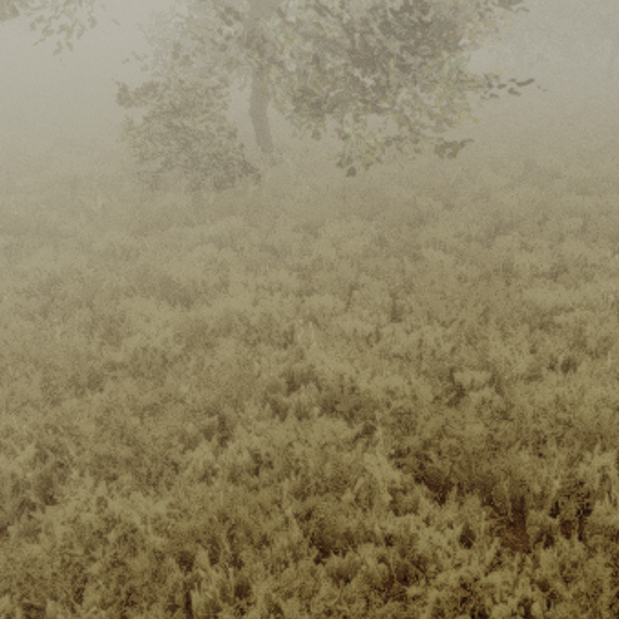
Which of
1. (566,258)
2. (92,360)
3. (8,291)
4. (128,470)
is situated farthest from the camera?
(8,291)

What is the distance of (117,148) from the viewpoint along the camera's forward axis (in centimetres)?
1655

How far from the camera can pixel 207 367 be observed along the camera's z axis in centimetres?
648

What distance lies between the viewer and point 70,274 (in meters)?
9.12

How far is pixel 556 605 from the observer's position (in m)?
3.56

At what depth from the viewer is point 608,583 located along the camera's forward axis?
3.63 metres

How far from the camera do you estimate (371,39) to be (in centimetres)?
1074

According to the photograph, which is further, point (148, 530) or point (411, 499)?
point (411, 499)

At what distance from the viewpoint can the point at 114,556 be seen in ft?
15.6

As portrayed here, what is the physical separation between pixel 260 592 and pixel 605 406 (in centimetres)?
363

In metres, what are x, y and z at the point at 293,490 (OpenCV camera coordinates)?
(-0.10, 1.50, 5.14)

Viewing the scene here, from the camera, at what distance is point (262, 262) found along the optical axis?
9186 mm

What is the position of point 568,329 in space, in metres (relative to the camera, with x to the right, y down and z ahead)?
(3.02, 0.24, 6.43)

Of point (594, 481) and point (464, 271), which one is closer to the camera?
point (594, 481)

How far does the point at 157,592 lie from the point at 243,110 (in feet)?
64.6

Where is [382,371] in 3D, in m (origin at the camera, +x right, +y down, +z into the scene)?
(0.78, 0.63, 6.03)

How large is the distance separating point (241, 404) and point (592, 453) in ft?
11.0

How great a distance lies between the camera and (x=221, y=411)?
6.13 meters

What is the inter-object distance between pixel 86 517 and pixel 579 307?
578 centimetres

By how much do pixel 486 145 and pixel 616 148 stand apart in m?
3.38

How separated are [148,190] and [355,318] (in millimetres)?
6603

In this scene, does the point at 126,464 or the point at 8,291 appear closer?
the point at 126,464

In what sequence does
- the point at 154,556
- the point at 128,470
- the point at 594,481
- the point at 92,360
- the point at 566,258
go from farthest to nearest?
the point at 566,258 → the point at 92,360 → the point at 128,470 → the point at 594,481 → the point at 154,556
